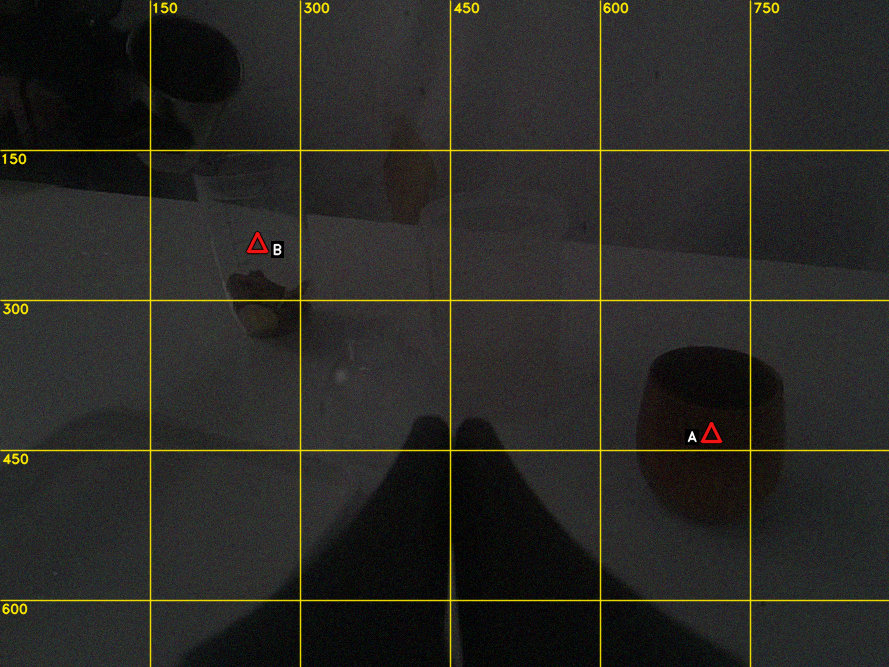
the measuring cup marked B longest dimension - 16.0 cm.
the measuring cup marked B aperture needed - 8.1 cm.
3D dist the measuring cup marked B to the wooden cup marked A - 37.7 cm.
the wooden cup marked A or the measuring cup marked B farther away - The measuring cup.
